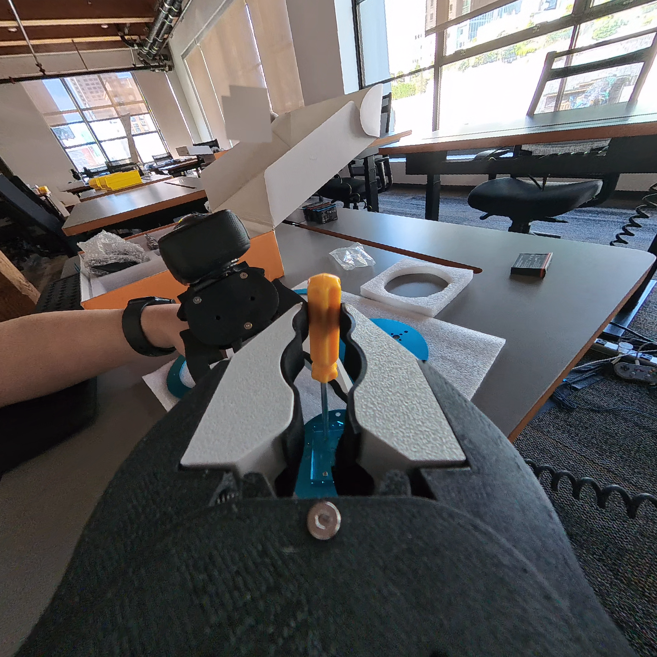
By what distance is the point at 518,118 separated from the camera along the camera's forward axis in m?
1.40

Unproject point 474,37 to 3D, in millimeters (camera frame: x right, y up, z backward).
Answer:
(1403, 2795, -2650)

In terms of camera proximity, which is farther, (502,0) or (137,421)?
(502,0)

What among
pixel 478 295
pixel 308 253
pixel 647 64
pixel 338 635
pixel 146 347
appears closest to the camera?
pixel 338 635

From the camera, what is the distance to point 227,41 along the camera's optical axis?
4998 mm

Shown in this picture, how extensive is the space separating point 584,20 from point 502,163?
2.33 metres

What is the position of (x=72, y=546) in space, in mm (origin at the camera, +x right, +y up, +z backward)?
(-186, -159, -201)

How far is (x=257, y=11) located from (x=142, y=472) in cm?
633.6

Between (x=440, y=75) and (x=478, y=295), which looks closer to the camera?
(x=478, y=295)

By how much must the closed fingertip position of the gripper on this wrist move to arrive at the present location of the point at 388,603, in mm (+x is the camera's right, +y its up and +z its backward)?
(11, -54, 112)

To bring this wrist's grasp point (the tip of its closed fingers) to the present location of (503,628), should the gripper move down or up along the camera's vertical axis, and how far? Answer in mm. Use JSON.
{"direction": "down", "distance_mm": 55}

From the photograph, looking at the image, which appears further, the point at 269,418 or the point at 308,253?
the point at 308,253

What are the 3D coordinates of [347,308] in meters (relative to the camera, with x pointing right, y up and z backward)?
(0.009, 0.009, -0.126)

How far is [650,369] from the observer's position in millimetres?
955

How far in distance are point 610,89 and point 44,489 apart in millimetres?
3777

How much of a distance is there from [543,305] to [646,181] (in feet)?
10.02

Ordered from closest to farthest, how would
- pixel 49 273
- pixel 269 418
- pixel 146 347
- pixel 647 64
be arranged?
1. pixel 269 418
2. pixel 146 347
3. pixel 647 64
4. pixel 49 273

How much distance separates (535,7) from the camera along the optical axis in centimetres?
226.6

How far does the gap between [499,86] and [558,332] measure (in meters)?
3.68

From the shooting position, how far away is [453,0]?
262.0 cm

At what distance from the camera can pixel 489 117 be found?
9.482 ft

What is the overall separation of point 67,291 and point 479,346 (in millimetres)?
781

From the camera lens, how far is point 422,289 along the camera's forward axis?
0.40 meters

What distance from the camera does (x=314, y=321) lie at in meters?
0.14

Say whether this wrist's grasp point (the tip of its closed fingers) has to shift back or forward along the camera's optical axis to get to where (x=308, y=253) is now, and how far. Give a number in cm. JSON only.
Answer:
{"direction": "forward", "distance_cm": 43.6}

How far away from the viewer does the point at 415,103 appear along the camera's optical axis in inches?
133.91

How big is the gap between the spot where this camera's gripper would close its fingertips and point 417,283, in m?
0.30
